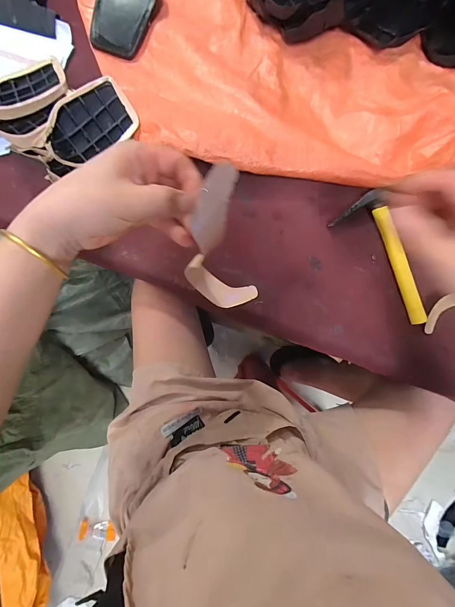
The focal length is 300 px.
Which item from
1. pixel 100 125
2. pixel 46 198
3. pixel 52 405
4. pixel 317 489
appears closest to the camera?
pixel 46 198

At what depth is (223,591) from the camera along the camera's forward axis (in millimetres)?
168

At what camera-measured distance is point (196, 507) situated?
234 mm

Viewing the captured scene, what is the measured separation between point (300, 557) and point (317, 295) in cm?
31.0

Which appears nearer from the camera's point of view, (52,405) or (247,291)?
(247,291)

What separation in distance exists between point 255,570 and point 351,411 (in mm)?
403

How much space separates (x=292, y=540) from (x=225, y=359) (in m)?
0.932

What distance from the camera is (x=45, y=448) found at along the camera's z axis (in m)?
0.675

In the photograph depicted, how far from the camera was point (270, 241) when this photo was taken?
447 millimetres

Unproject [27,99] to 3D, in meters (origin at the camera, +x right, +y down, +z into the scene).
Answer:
(-0.267, -0.272, 0.404)

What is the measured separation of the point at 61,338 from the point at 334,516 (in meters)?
0.757

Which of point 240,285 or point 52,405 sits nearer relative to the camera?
point 240,285

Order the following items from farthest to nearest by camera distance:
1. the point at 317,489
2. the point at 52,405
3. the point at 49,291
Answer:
the point at 52,405, the point at 317,489, the point at 49,291

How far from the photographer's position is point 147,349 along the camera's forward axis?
49.7 cm

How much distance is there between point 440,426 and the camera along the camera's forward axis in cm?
48.4

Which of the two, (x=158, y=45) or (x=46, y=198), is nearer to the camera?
(x=46, y=198)

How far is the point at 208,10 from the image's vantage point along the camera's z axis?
0.464 m

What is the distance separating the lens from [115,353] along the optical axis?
0.888 meters

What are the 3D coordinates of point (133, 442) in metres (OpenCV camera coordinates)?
(-0.138, 0.204, 0.446)

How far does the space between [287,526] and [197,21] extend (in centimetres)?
64.3

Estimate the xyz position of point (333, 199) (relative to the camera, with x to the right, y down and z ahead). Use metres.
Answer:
(0.156, -0.153, 0.447)

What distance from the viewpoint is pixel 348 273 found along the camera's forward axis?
0.439m

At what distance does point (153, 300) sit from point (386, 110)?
45.2 cm
